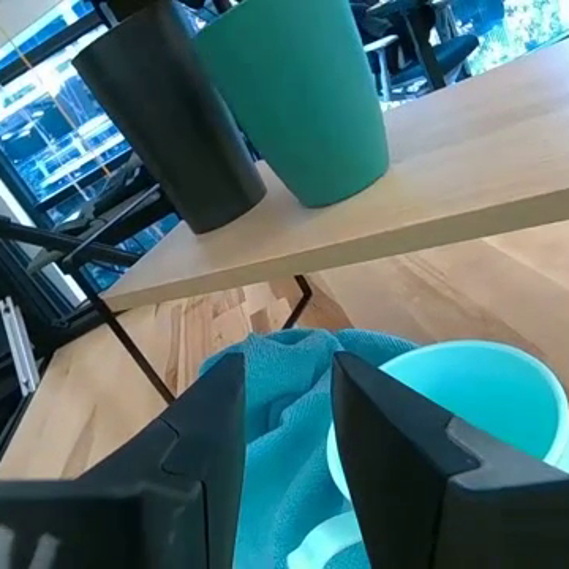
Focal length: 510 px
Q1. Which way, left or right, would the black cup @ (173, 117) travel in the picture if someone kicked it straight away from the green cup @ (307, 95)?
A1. left

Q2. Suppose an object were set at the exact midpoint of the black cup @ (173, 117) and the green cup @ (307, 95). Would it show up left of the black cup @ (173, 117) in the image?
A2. no

